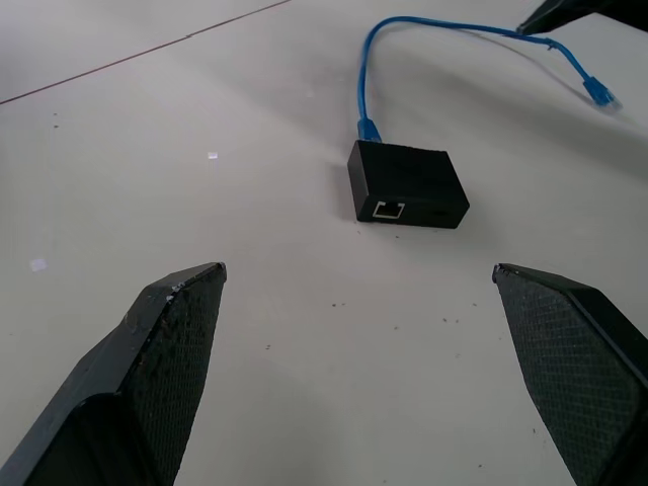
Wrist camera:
the spot at pixel column 559, row 101 vs the spot at pixel column 294, row 390, which is further away Answer: The spot at pixel column 559, row 101
Range to the spot at pixel column 204, row 274, in centimetres? Answer: About 8.0 cm
which of the spot at pixel column 23, row 98 and the spot at pixel column 181, row 323 does the camera see from farther away Answer: The spot at pixel column 23, row 98
What is the distance between the camera and the spot at pixel column 535, row 61, in centimetres? Answer: About 32.7 cm
How far back from the lens is the spot at pixel column 219, row 278, in centimetres? Answer: About 9.1 cm
